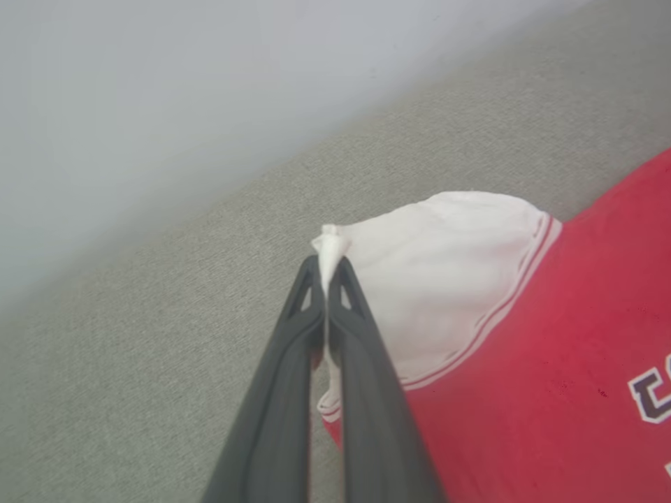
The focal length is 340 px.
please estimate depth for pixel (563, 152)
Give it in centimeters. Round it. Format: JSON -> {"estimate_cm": 27}
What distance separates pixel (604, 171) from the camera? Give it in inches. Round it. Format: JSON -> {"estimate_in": 10}
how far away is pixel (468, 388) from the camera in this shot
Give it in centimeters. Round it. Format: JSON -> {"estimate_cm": 19}
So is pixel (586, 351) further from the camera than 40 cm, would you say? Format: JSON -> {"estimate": false}
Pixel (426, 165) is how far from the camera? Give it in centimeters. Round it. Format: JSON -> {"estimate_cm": 29}
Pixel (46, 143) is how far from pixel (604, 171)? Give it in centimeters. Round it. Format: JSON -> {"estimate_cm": 51}
